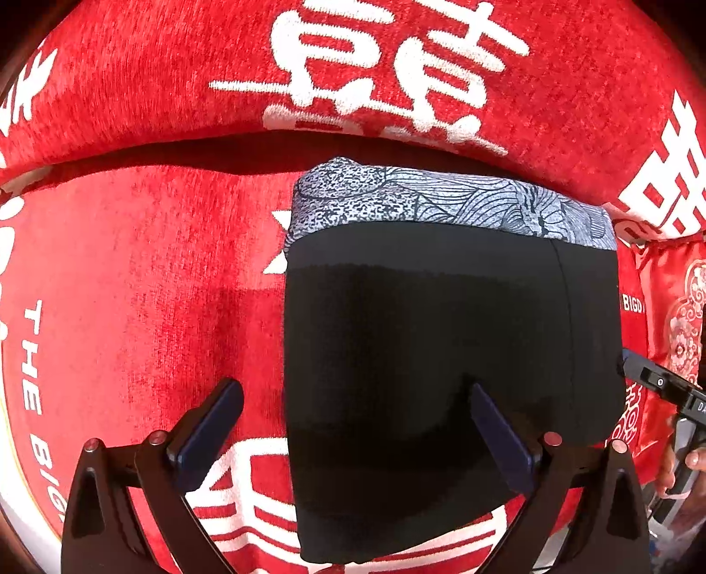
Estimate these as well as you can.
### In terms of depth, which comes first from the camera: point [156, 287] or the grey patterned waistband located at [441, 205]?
The grey patterned waistband located at [441, 205] is the nearer one.

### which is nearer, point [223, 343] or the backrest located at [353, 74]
That's the backrest located at [353, 74].

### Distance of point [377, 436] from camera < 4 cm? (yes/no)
No.

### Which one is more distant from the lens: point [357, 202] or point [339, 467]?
Point [357, 202] is farther.

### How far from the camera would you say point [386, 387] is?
Estimated at 10.8 cm.

